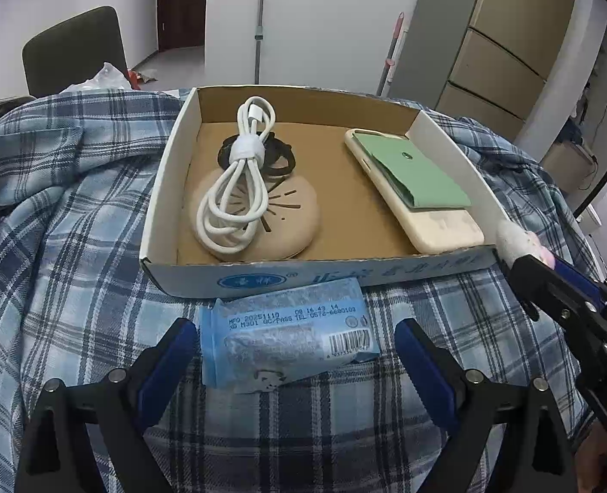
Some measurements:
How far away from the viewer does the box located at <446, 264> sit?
14.4 cm
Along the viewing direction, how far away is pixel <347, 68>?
108.3 cm
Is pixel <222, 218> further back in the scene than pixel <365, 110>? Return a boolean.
False
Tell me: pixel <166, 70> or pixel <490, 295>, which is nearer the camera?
Pixel <490, 295>
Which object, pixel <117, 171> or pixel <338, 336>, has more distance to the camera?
Pixel <117, 171>
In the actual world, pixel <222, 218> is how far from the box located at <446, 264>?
12.9 cm
